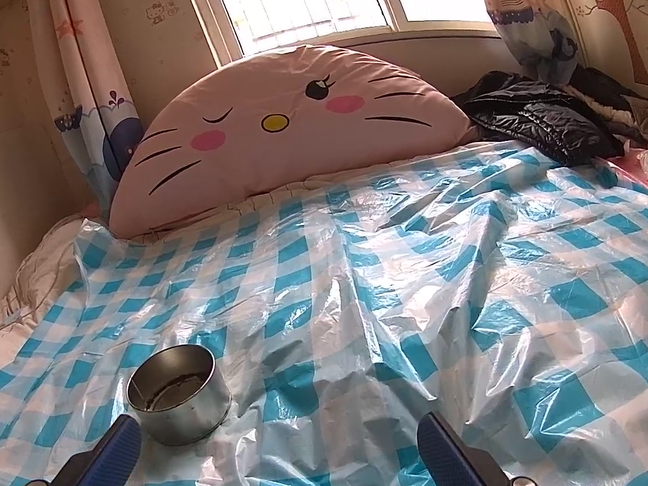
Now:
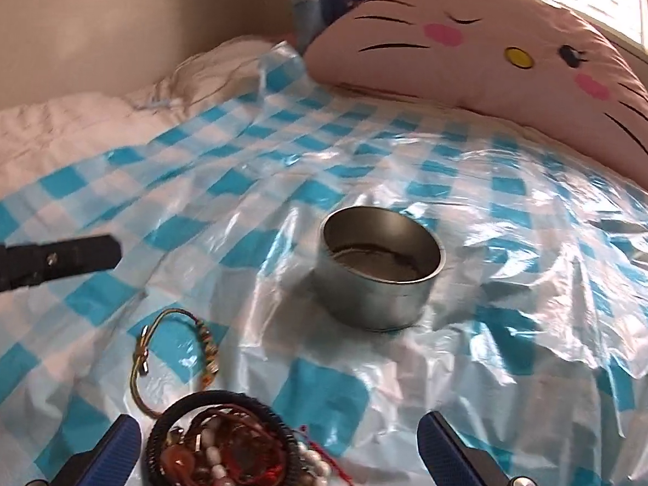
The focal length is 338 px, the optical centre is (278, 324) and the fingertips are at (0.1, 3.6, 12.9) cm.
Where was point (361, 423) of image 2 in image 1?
out of view
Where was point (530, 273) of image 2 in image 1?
[302, 325]
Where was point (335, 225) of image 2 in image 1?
[139, 382]
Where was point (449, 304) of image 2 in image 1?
[245, 391]
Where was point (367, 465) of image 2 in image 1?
out of view
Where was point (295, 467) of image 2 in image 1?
out of view
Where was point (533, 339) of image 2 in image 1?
[312, 379]
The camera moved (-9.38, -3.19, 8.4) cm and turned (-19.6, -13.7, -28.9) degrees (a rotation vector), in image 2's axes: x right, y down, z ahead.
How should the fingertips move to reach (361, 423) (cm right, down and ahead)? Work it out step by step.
Same point in image 1: out of view, so can't triangulate
Depth ≈ 18.4 cm
Right of the camera ≈ 4.8 cm
Down from the camera ≈ 5.7 cm
Offset = (right, down, depth) - fingertips = (4.8, 5.7, 18.4) - (0.1, 3.6, 12.9) = (4.7, 2.1, 5.5) cm
Between the fingers? no
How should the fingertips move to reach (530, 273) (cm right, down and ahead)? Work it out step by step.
Same point in image 1: (302, 325)
Lens distortion: too large to triangulate
Depth ≈ 23.4 cm
Right of the camera ≈ 22.3 cm
Down from the camera ≈ -4.5 cm
Offset = (right, down, depth) - fingertips = (22.3, -4.5, 23.4) - (0.1, 3.6, 12.9) = (22.2, -8.1, 10.5) cm
Between the fingers? no
